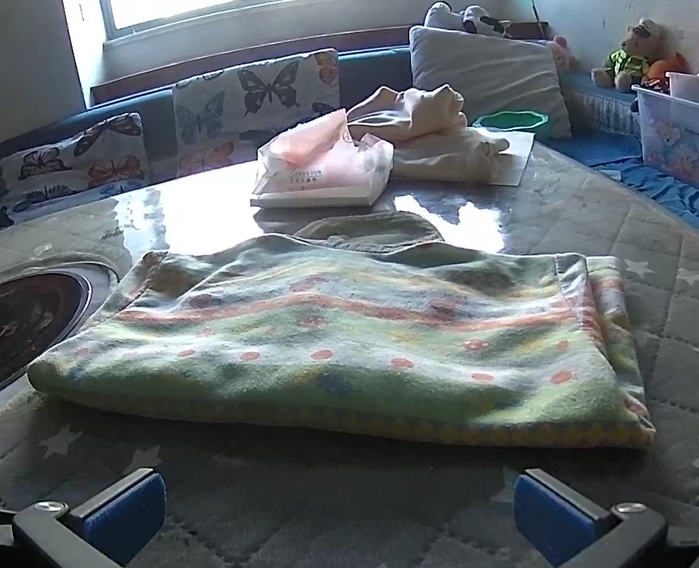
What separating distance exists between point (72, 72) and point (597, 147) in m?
1.993

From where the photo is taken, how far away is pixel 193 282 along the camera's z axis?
1.129 ft

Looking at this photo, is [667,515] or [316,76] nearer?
[667,515]

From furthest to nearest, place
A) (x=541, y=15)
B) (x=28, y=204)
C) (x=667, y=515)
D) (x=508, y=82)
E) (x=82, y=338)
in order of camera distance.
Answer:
(x=541, y=15) → (x=508, y=82) → (x=28, y=204) → (x=82, y=338) → (x=667, y=515)

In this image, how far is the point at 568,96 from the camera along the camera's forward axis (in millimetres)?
1903

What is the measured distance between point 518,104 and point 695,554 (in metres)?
2.015

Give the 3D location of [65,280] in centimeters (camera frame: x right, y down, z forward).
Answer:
(-25.9, -0.8, 44.4)

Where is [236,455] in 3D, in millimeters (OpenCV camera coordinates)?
(-49, 74, 221)

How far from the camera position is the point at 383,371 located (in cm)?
22.1

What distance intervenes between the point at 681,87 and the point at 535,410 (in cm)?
152.0

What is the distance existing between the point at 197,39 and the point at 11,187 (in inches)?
46.52

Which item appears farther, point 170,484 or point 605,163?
point 605,163

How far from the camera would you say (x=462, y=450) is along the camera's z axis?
207 millimetres

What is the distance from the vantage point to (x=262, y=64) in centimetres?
182.3

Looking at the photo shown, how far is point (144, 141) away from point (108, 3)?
1201 mm

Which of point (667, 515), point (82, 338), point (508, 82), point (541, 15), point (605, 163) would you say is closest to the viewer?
point (667, 515)

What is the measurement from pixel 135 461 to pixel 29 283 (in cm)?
32.2

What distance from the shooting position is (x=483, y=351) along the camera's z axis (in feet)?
0.790

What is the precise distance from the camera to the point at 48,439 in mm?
243

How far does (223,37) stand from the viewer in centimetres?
242.0

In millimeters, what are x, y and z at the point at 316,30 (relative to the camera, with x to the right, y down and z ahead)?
(-157, -1275, 2490)

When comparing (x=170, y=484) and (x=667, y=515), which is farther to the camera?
(x=170, y=484)

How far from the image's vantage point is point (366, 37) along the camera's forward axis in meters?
2.305
